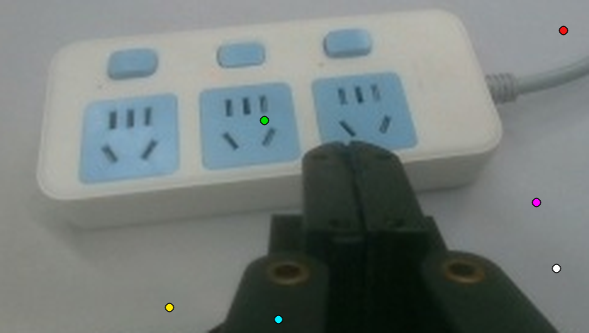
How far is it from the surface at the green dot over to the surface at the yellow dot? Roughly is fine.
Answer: About 75 mm.
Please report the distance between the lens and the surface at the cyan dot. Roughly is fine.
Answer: About 64 mm.
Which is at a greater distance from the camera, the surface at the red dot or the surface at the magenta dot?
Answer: The surface at the red dot.
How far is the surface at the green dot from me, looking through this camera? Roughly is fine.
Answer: About 192 mm.
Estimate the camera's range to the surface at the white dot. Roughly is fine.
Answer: About 197 mm.
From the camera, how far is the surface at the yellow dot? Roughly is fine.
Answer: About 191 mm.
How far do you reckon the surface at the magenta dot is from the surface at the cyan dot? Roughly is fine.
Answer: About 176 mm.
